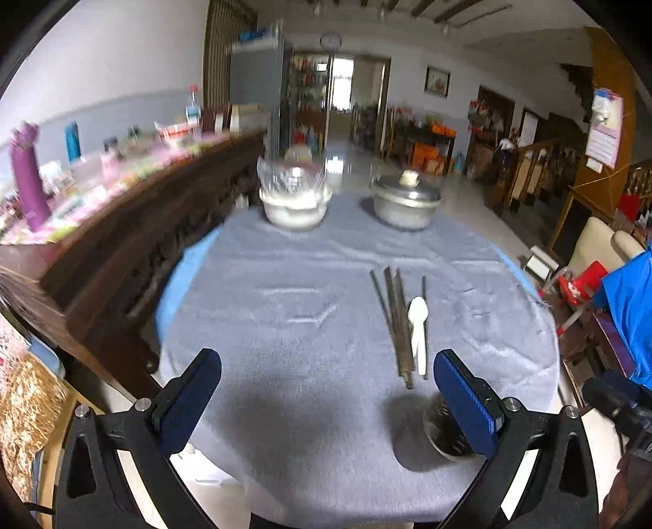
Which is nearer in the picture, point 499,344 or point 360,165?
point 499,344

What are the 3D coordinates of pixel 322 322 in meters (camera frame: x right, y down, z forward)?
(-0.005, 0.069, 0.395)

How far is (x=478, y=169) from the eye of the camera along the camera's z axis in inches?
151.70

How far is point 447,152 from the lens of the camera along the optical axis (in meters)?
3.538

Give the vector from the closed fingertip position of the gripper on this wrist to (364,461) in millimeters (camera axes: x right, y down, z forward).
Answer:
(45, 176, 101)

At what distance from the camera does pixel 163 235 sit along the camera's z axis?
403mm

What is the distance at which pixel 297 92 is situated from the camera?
11.951 feet

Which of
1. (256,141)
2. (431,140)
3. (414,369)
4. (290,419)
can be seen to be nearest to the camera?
(290,419)

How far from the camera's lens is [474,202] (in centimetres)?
285.9

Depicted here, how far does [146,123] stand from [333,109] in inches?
154.41

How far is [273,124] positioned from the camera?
2.429 meters

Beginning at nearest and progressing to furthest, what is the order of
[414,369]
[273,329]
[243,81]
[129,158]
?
1. [414,369]
2. [273,329]
3. [129,158]
4. [243,81]

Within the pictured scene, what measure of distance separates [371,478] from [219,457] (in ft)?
0.578

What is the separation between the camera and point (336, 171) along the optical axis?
122.78 inches

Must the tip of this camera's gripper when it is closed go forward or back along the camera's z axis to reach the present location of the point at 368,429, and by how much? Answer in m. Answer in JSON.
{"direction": "forward", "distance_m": 0.134}

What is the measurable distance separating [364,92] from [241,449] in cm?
521.6

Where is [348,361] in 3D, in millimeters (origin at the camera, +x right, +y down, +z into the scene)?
(33, 117, 342)

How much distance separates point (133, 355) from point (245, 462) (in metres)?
0.279

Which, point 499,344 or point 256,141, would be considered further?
point 256,141

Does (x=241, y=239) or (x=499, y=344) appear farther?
(x=241, y=239)

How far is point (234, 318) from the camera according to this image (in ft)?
1.261

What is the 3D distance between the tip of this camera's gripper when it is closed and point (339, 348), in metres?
0.238

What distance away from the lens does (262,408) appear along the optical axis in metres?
0.277

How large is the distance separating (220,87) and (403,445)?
3175mm

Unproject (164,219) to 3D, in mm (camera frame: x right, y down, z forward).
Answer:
(-310, -114, 398)

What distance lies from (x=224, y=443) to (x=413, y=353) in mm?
294

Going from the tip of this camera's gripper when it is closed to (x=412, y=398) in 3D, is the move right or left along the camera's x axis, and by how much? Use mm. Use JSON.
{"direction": "right", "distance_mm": 118}
